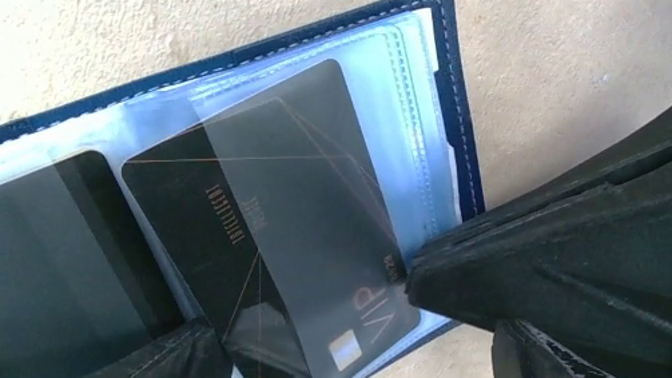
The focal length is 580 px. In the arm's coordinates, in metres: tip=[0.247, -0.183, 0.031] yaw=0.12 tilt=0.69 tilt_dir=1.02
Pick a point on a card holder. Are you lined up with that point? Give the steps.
Card holder: pixel (389, 43)
Spot straight below the gripper: (345, 312)
Gap right in the picture ≈ 0.013 m
Gap up in the picture ≈ 0.070 m
Picture right, in the arm's axes = (cos(yaw), sin(yaw)) = (cos(0.12), sin(0.12)) = (0.993, 0.120)
Picture up, in the arm's axes = (-sin(yaw), cos(yaw)) = (-0.120, 0.993)
Move = gap right · picture right + gap up · picture up = 0.013 · (0.993, 0.120) + 0.070 · (-0.120, 0.993) = (0.005, 0.071) m
Target = tip + move = (0.247, -0.183) + (0.005, 0.071) = (0.252, -0.112) m
Length of the move = √(0.005² + 0.071²) = 0.071 m
Lined up (within 0.02 m)? 0.071 ≥ 0.02, so no
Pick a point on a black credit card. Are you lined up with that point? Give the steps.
Black credit card: pixel (255, 190)
Spot straight below the gripper: (345, 312)
Gap right in the picture ≈ -0.023 m
Gap up in the picture ≈ 0.037 m
Picture right, in the arm's axes = (cos(yaw), sin(yaw)) = (cos(0.12), sin(0.12)) = (0.993, 0.120)
Picture up, in the arm's axes = (-sin(yaw), cos(yaw)) = (-0.120, 0.993)
Move = gap right · picture right + gap up · picture up = -0.023 · (0.993, 0.120) + 0.037 · (-0.120, 0.993) = (-0.027, 0.034) m
Target = tip + move = (0.247, -0.183) + (-0.027, 0.034) = (0.220, -0.149) m
Length of the move = √((-0.027)² + 0.034²) = 0.043 m
Lined up (within 0.02 m)? 0.043 ≥ 0.02, so no
